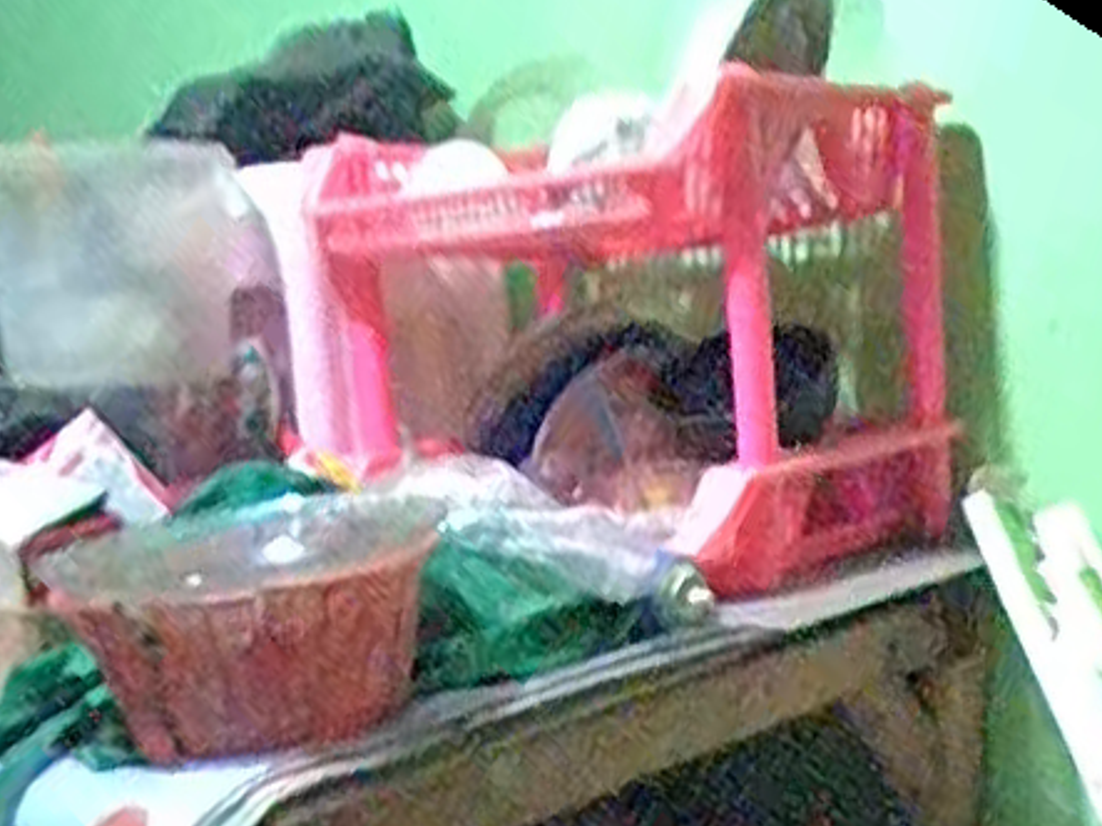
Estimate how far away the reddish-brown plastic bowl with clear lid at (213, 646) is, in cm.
81.9
